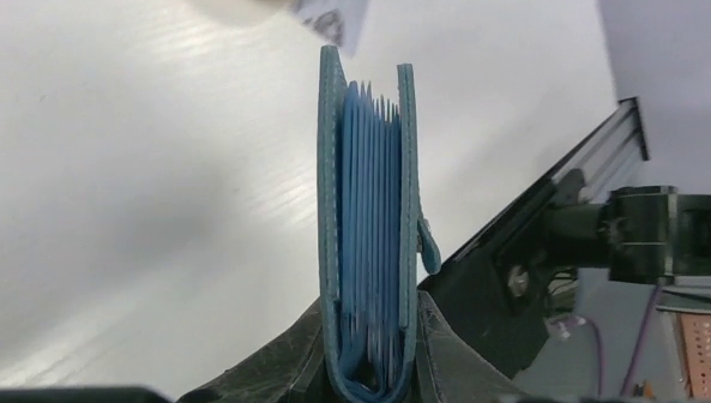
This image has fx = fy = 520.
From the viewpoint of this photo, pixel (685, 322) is 81.8 cm away.
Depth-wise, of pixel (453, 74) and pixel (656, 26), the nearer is pixel (453, 74).
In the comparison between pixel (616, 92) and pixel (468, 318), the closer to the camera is pixel (468, 318).
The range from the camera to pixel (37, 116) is 23.4 cm.
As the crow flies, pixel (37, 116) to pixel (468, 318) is 32.3 cm.
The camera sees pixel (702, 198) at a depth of 39.0 cm.
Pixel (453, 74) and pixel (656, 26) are 37.7 cm apart.
